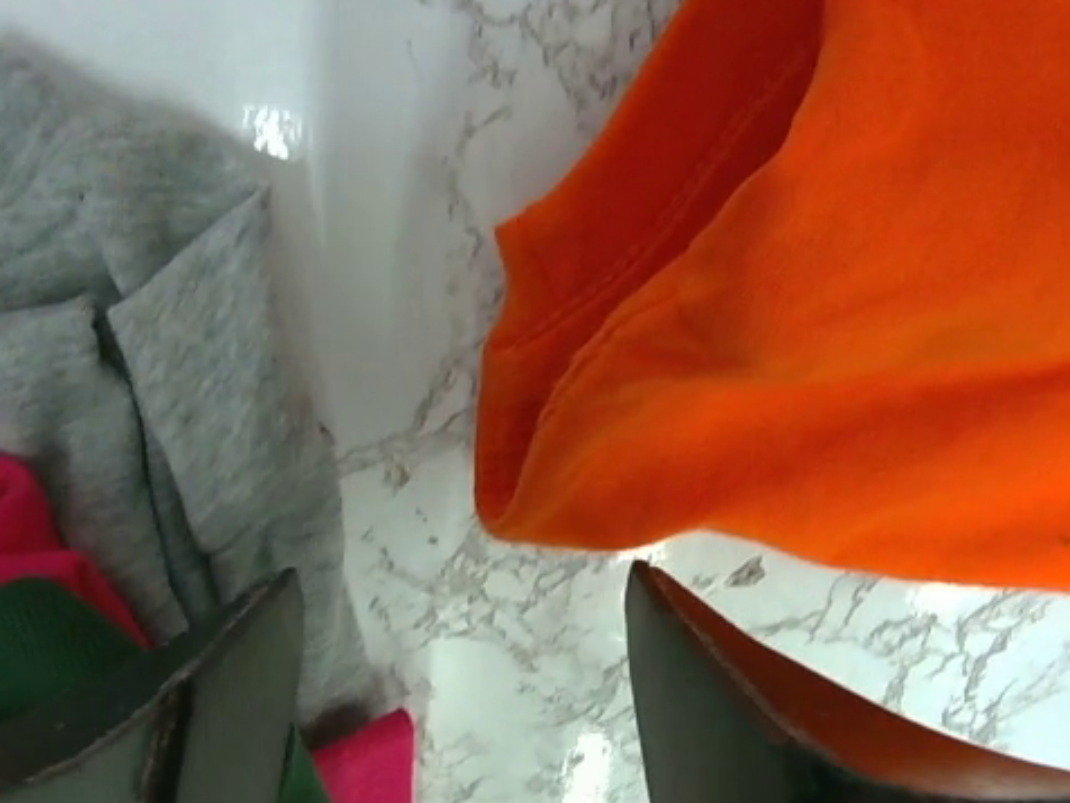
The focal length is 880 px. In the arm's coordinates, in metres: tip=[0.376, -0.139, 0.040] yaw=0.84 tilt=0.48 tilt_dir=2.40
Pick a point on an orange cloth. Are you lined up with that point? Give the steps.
Orange cloth: at (909, 405)
Spot straight below the gripper: (460, 523)
Gap right in the picture: about 0.073 m
Gap up in the picture: about 0.031 m
Picture right, in the arm's axes = (cos(yaw), sin(yaw)) = (cos(0.84), sin(0.84)) = (0.667, 0.745)
Picture up, in the arm's axes = (-sin(yaw), cos(yaw)) = (-0.745, 0.667)
Move = gap right * picture right + gap up * picture up = 0.073 * (0.667, 0.745) + 0.031 * (-0.745, 0.667) = (0.026, 0.075) m
New position = tip + move = (0.376, -0.139) + (0.026, 0.075) = (0.402, -0.064) m
Length of the move = sqrt(0.026^2 + 0.075^2) = 0.079 m
Lined up (within 0.02 m)? 0.079 >= 0.02, so no
